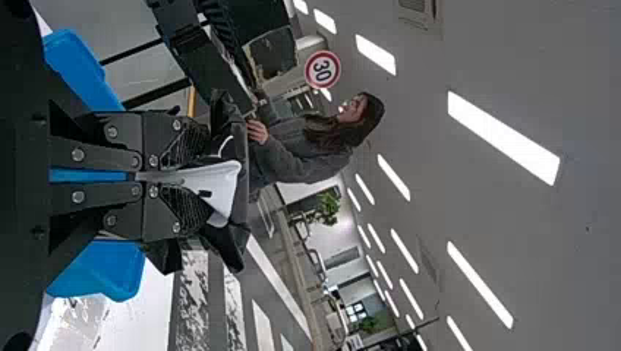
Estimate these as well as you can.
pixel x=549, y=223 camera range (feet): 8
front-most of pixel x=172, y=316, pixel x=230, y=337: pixel x=172, y=316
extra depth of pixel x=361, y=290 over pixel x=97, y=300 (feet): 25
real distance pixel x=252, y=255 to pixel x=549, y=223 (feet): 11
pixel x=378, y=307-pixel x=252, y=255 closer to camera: pixel x=252, y=255
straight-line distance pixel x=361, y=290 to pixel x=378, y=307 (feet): 2
